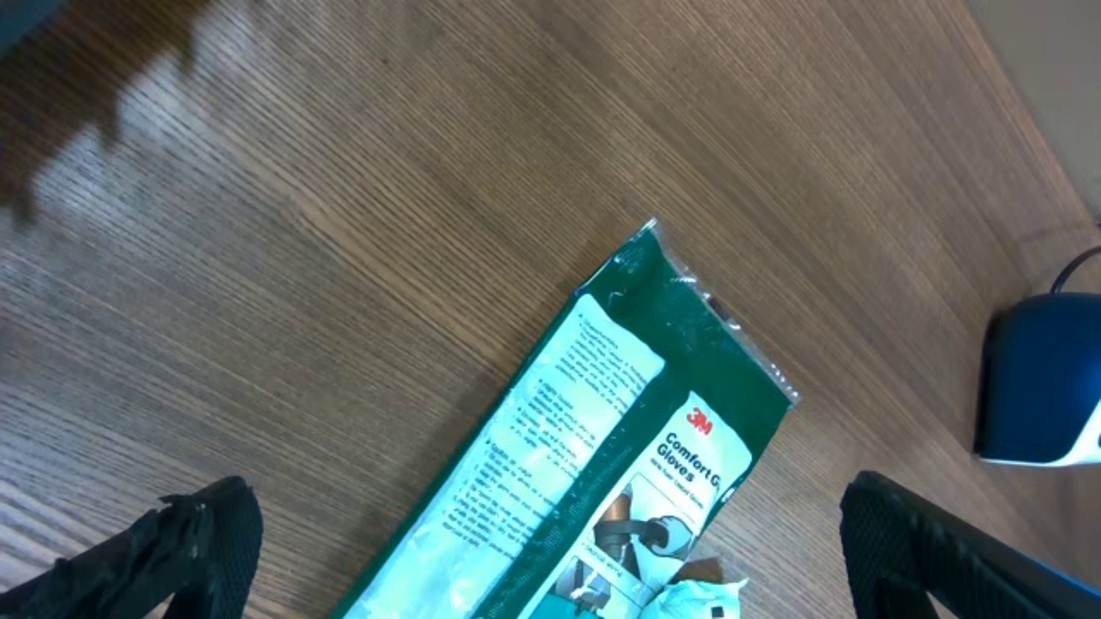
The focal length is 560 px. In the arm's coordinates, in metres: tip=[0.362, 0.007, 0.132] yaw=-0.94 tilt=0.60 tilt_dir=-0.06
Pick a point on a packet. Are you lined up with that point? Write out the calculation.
Packet: pixel (578, 492)
Spot straight below the gripper: (406, 390)
Offset right in the image ≈ 0.073 m
Offset up in the image ≈ -0.047 m
Image right, in the arm's axes = (cos(yaw), sin(yaw)) = (cos(-0.94), sin(-0.94)) = (0.590, -0.808)
Image up, in the arm's axes = (-sin(yaw), cos(yaw)) = (0.808, 0.590)
Move = offset right × image right + offset up × image up = 0.073 × (0.590, -0.808) + (-0.047) × (0.808, 0.590) = (0.005, -0.087) m
Goal = tip + move = (0.362, 0.007) + (0.005, -0.087) = (0.367, -0.080) m
Length of the move = √(0.005² + (-0.087)²) = 0.087 m
Lined up (within 0.02 m)? 0.087 ≥ 0.02, so no
